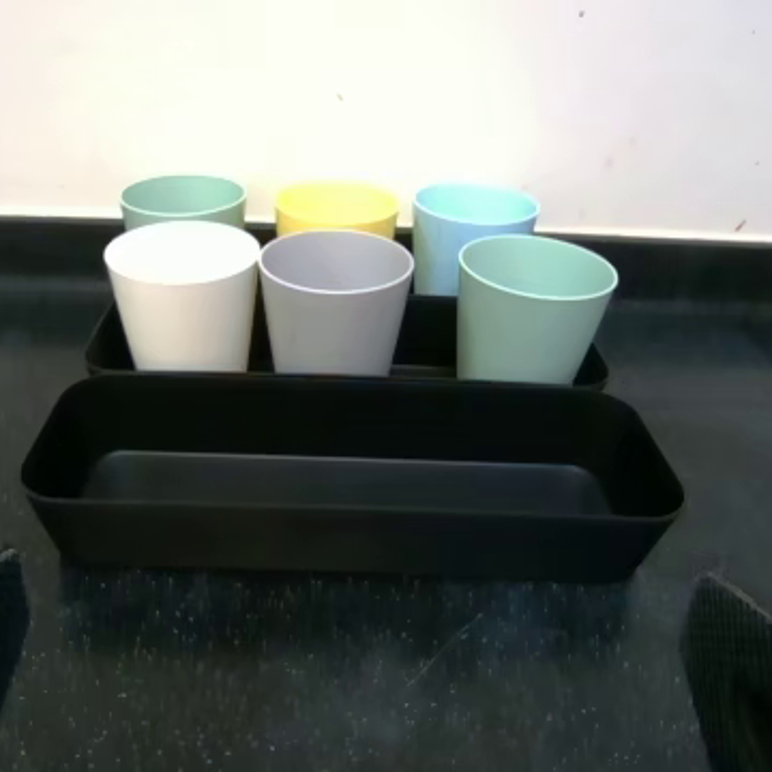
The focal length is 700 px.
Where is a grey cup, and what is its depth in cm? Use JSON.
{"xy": [337, 271], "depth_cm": 37.0}
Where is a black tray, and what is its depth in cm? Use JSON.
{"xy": [455, 479], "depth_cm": 34.0}
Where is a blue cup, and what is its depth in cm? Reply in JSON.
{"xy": [451, 226], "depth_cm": 38.9}
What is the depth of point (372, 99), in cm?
43.1
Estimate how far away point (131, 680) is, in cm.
24.7
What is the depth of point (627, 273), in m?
0.477
